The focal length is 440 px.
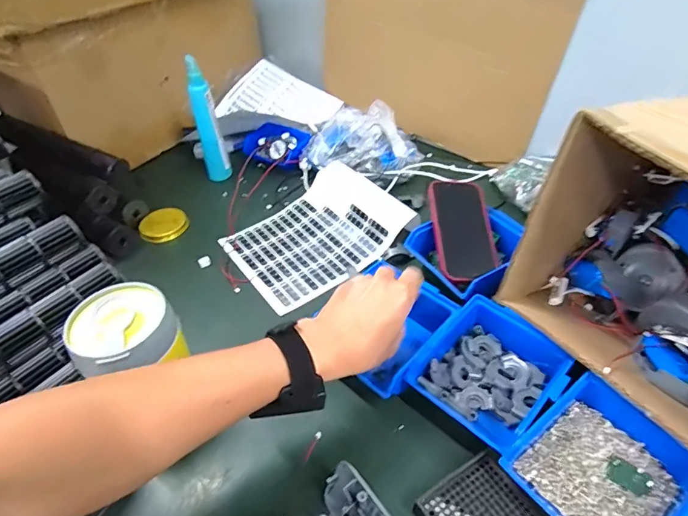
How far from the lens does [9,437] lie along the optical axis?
258 millimetres

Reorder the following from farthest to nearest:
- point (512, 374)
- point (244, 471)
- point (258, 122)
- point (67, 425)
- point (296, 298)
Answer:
point (258, 122), point (296, 298), point (512, 374), point (244, 471), point (67, 425)

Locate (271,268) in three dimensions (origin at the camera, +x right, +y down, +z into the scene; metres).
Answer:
(-0.106, 0.015, 0.631)

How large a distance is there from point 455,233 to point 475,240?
0.095 ft

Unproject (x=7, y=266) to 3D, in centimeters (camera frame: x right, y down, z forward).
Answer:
(-38.4, 1.0, 49.7)

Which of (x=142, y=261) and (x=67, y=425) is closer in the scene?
(x=67, y=425)

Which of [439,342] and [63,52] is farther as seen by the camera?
[63,52]

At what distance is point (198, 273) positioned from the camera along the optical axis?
0.625 metres

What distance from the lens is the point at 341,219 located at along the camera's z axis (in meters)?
0.681

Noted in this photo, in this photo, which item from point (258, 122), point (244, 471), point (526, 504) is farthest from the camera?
point (258, 122)

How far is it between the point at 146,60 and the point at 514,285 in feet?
2.423

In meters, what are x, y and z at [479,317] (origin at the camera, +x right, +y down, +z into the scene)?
(0.157, 0.068, 0.502)

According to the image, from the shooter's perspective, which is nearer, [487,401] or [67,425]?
[67,425]

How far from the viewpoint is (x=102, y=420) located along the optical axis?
0.932ft

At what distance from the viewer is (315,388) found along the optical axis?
0.361 metres

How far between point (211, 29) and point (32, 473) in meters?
0.830

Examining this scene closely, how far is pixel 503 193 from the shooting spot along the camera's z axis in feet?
2.398

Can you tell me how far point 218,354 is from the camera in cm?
33.8

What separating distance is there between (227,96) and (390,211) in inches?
19.39

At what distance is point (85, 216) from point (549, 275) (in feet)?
2.118

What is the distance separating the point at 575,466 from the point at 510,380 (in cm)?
9.6

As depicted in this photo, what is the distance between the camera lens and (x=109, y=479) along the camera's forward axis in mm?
290

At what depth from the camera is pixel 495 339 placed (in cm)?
48.7
